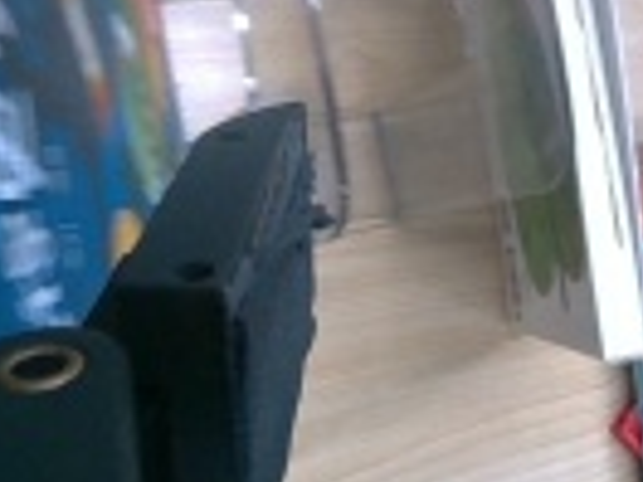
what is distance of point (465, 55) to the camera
0.410 meters
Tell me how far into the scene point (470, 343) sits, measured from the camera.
0.445 meters
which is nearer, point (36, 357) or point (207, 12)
point (36, 357)
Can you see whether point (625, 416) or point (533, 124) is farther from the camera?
point (625, 416)
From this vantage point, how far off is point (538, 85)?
0.335 meters
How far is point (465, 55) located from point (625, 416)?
0.183 meters
